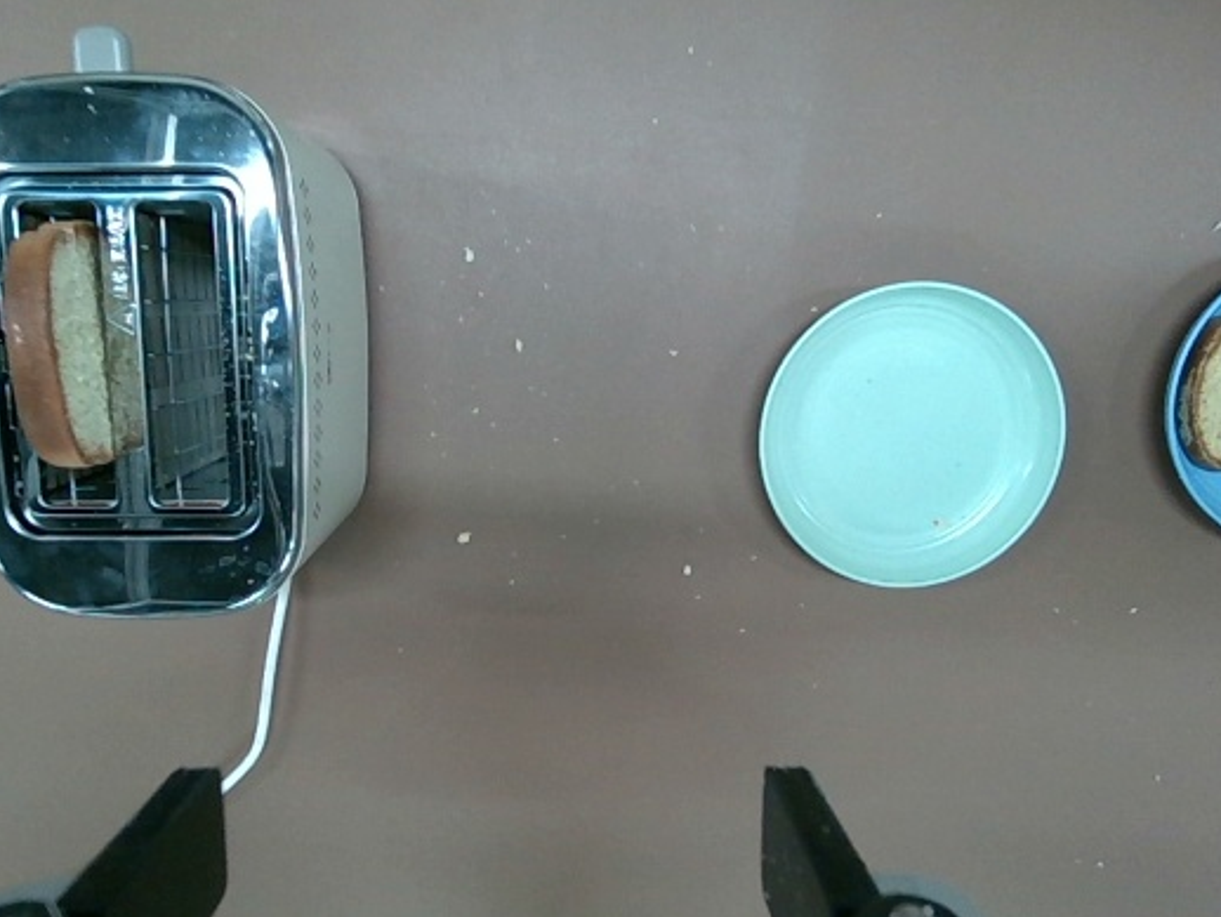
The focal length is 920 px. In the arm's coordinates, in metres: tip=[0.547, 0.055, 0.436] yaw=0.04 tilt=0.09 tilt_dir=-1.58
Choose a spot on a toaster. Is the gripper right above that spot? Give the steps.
Toaster: at (225, 218)
Where the gripper would land: (541, 417)
Offset right in the image ≈ -0.132 m
Offset up in the image ≈ 0.119 m
Image right, in the arm's axes = (cos(yaw), sin(yaw)) = (cos(0.04), sin(0.04)) = (0.999, 0.040)
Image up, in the arm's axes = (-sin(yaw), cos(yaw)) = (-0.040, 0.999)
Move = offset right × image right + offset up × image up = -0.132 × (0.999, 0.040) + 0.119 × (-0.040, 0.999) = (-0.137, 0.114) m
Target = tip + move = (0.547, 0.055) + (-0.137, 0.114) = (0.410, 0.169) m
Length of the move = √((-0.137)² + 0.114²) = 0.178 m
Lined up (within 0.02 m)? 0.178 ≥ 0.02, so no
